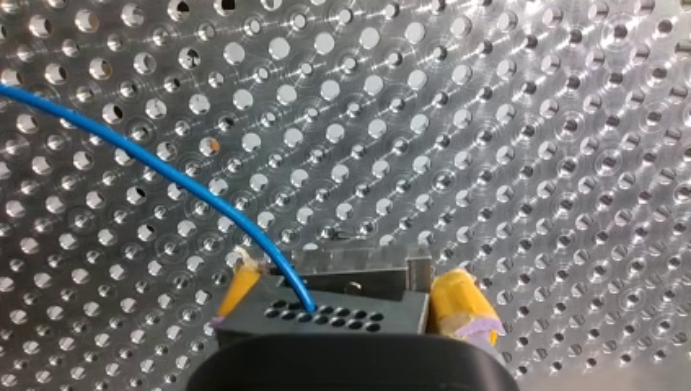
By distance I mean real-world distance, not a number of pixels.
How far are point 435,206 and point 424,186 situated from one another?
0.041ft

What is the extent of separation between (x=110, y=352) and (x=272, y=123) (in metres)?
0.164

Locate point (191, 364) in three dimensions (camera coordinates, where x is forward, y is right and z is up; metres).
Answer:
(0.284, -0.090, -0.089)

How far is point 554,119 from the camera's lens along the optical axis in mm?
237

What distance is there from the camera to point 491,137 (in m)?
0.240

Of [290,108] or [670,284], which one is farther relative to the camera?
[670,284]

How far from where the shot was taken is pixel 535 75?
230mm

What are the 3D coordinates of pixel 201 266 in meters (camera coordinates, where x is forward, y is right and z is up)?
(0.262, -0.078, -0.030)

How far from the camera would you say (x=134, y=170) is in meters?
0.241

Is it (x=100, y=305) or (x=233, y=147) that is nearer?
(x=233, y=147)

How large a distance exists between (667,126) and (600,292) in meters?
0.094

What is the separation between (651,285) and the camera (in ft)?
0.894

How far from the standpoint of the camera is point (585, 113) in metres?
0.237

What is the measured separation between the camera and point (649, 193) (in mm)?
253

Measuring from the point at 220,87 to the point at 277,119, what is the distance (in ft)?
0.097

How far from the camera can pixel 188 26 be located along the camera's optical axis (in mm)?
217

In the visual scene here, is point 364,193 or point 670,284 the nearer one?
point 364,193

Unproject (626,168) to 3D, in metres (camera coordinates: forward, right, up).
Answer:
(0.248, 0.140, 0.020)

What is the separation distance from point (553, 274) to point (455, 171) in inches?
3.26

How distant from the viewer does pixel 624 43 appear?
22.6 centimetres

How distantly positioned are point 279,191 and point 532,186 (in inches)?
5.04
